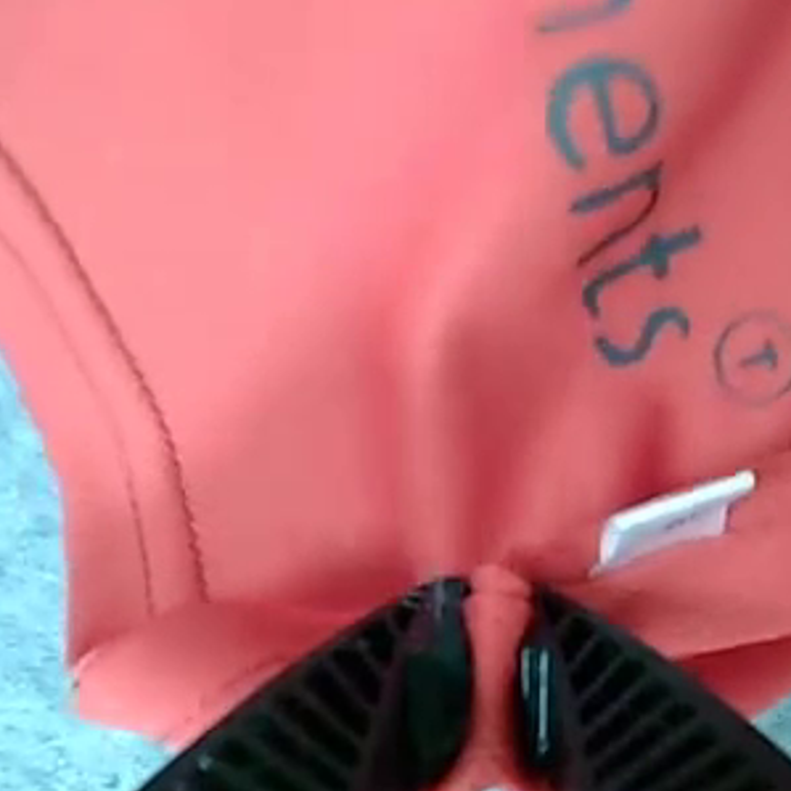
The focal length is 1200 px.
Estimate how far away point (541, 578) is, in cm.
15.2
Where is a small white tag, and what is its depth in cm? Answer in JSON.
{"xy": [657, 525], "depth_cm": 14.8}
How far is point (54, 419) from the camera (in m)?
0.156
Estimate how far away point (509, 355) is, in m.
0.148
